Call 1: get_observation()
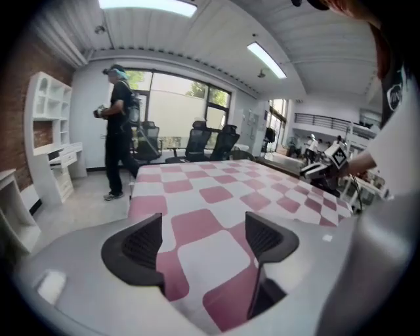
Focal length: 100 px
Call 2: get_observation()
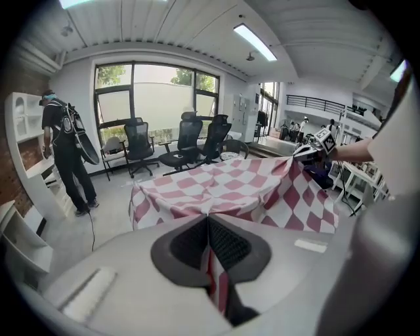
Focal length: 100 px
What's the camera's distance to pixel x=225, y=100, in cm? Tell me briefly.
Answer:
290.9 cm, roughly.
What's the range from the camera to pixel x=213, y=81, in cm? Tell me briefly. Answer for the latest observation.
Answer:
I'd say 281.0 cm.
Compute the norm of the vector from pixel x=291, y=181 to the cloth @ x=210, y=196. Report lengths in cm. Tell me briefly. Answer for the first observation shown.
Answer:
About 43.9 cm.
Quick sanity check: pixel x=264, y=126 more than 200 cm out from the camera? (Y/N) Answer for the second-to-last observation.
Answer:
Y
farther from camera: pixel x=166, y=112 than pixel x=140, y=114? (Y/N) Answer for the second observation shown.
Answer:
Y
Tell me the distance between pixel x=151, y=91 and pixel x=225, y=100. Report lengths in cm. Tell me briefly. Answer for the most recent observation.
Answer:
approx 223.4 cm
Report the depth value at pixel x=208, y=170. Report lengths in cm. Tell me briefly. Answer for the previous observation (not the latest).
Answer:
43.1 cm from the camera.
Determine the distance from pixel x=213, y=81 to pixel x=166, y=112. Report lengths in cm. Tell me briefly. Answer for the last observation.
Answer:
Roughly 195.9 cm.
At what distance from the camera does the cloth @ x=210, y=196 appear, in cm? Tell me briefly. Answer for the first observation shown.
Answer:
The depth is 25.2 cm.
